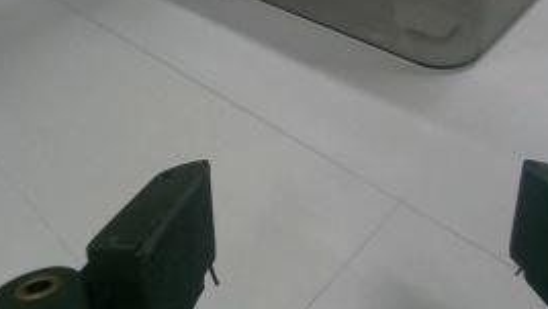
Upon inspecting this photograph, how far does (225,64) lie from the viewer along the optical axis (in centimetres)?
23.3

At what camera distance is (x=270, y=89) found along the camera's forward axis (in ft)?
0.704

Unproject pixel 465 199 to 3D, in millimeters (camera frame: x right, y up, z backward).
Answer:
(69, -16, -154)

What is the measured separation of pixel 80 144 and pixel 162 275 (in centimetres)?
16.2

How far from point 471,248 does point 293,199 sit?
0.218ft

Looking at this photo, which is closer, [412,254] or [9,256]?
[412,254]

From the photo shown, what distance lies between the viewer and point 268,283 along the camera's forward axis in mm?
151

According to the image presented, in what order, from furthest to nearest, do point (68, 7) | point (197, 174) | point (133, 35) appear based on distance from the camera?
point (68, 7)
point (133, 35)
point (197, 174)

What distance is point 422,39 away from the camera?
192mm

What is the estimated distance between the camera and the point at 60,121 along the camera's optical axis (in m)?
0.232

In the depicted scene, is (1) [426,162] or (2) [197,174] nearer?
(2) [197,174]

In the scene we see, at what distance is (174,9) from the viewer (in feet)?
0.919

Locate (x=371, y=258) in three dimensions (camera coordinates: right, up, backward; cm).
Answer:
(3.3, -3.5, -14.8)

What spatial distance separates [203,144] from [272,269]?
0.232 ft

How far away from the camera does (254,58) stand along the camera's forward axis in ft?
0.761

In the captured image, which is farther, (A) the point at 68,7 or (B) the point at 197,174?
(A) the point at 68,7

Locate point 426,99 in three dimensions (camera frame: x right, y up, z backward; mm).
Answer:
(67, 24, -188)

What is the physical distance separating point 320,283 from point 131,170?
0.099 metres

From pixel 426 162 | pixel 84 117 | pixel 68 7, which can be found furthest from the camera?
pixel 68 7

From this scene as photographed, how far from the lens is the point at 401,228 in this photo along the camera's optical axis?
152 mm

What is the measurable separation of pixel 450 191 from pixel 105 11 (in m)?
0.242

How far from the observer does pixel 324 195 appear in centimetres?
16.8

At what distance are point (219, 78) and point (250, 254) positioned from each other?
0.333ft
